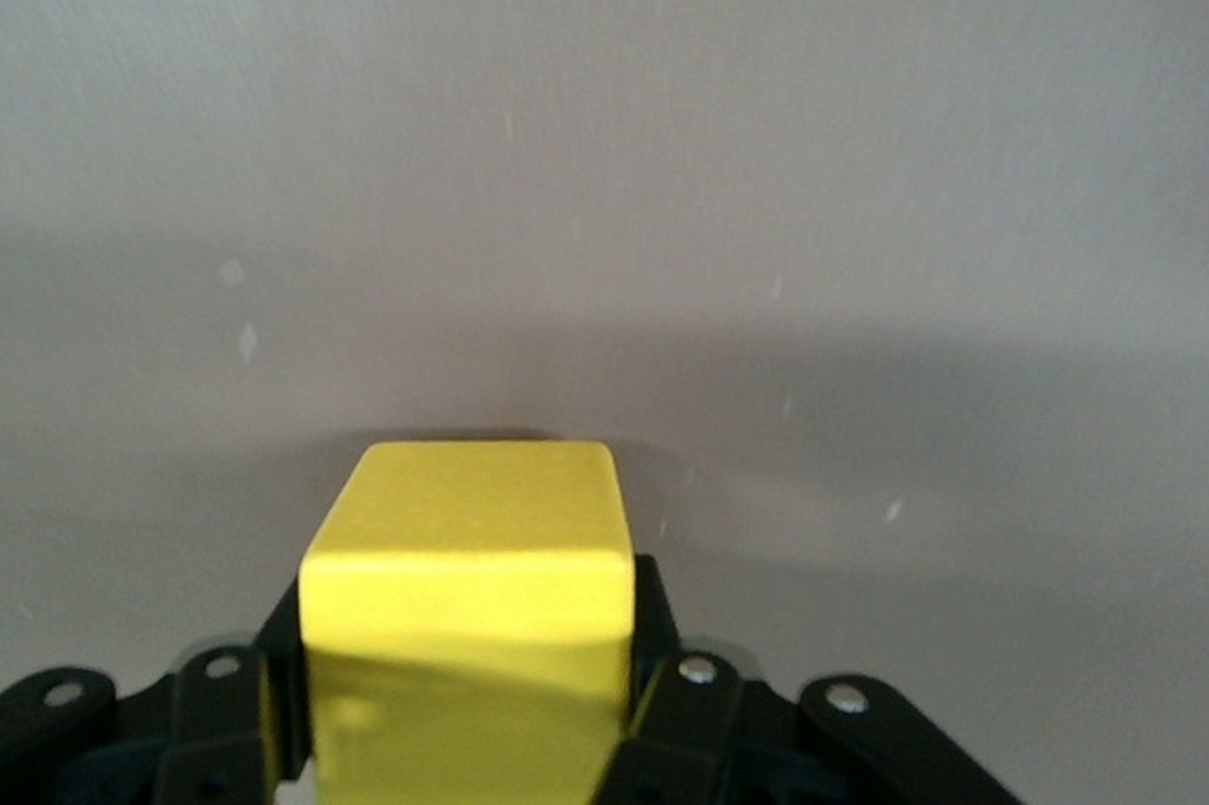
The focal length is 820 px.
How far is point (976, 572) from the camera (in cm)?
18.3
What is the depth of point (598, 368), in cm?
17.6
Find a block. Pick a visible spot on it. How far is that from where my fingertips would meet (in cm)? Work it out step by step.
Where the fingertips would meet: at (487, 599), depth ≈ 16.4 cm
Block: at (463, 585), depth ≈ 12.0 cm
Ahead = object depth − fingertip depth = 12.0 − 16.4 = -4.4 cm
Right of the fingertips ≈ -0.1 cm
Down from the fingertips ≈ -1.8 cm
Straight-line distance = √(ahead² + right² + down²) = √((-4.4)² + (-0.1)² + (-1.8)²) = 4.8 cm
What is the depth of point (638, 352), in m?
0.18
